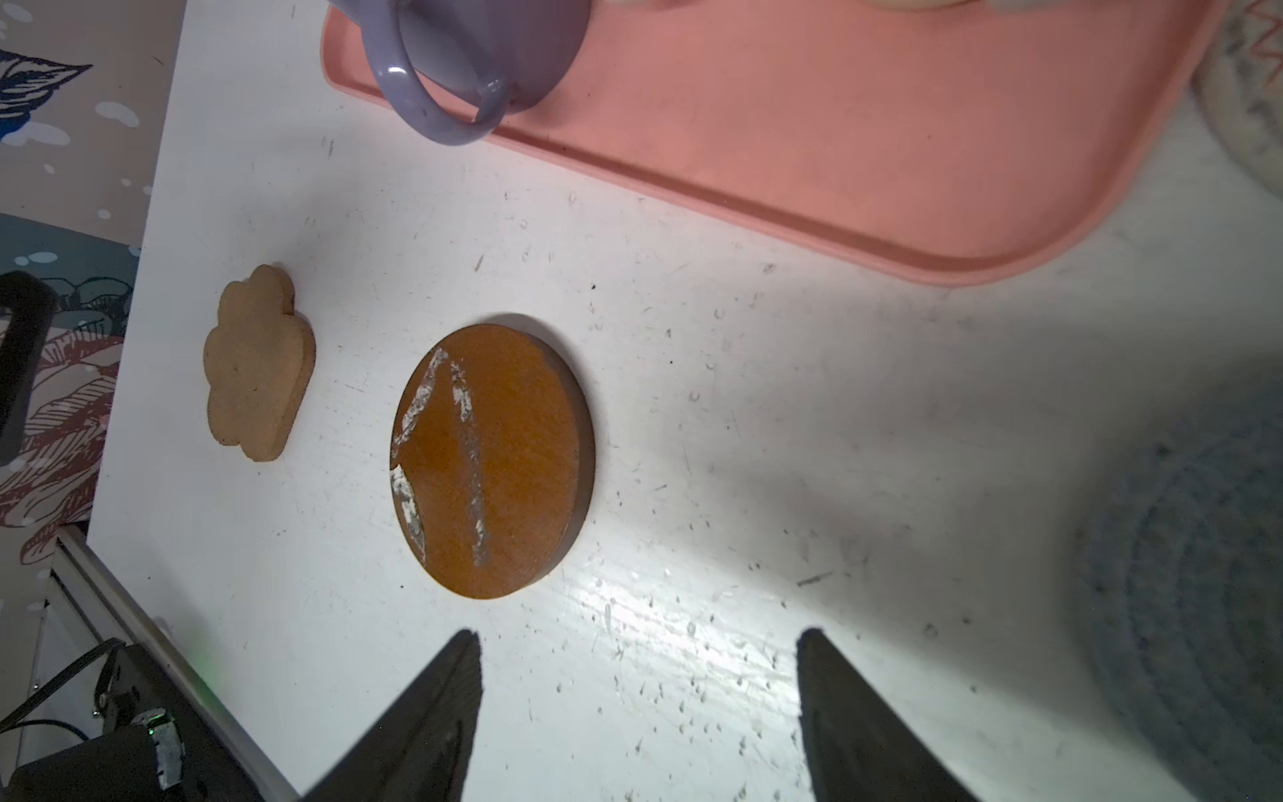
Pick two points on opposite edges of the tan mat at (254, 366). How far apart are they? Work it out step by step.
Actual size ≈ 11.4 cm
Edges: (228, 445), (287, 273)
Size in pixels = √((287 − 228)² + (445 − 273)²) = 182 px
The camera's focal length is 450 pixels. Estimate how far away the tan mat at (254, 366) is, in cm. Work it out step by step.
Distance = focal length × actual size / size in pixels = 450 × 11.4 / 182 = 28.2 cm
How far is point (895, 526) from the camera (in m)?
0.13
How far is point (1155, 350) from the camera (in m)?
0.11
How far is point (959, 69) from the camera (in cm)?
13.1
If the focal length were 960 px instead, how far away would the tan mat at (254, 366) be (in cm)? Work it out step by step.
Distance = focal length × actual size / size in pixels = 960 × 11.4 / 182 = 60.1 cm
